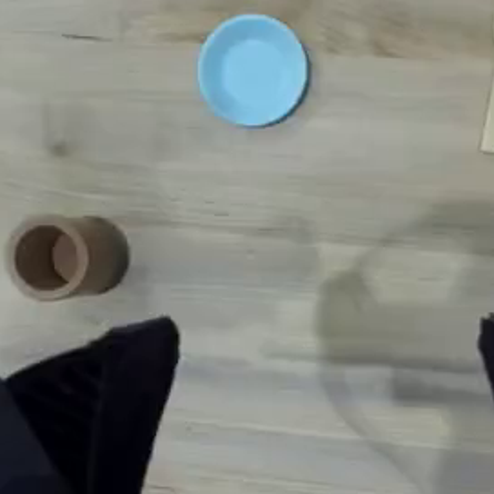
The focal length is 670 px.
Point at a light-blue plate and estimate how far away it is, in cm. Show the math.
Location: (253, 60)
Edges: (253, 15), (253, 126)
Size in pixels = 126 - 15 = 111 px
Real size ~ 7.8 cm
Depth = focal length * real size / size in pixels = 670 * 7.8 / 111 = 47.1 cm
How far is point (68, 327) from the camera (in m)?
0.506
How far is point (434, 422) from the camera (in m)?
0.493
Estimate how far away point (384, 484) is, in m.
0.498
